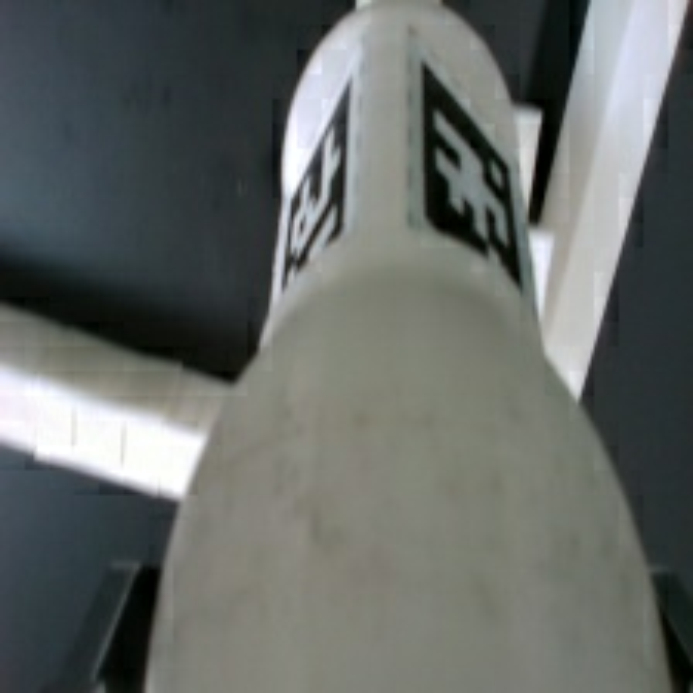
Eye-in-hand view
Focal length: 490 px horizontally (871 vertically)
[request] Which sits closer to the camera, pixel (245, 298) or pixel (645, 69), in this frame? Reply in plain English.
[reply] Pixel (645, 69) is closer to the camera.
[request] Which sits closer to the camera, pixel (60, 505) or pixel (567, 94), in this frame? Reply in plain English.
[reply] Pixel (567, 94) is closer to the camera.
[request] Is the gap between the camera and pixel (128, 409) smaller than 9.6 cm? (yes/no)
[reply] no
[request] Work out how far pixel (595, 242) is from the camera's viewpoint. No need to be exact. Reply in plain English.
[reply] Roughly 20 cm from the viewpoint.
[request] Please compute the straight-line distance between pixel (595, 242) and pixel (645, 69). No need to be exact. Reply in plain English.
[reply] The distance is about 4 cm.
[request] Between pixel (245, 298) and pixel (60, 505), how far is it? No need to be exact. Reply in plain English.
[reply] 12 cm or so.
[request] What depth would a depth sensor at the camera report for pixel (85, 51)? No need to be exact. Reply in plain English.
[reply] It's roughly 20 cm from the lens.
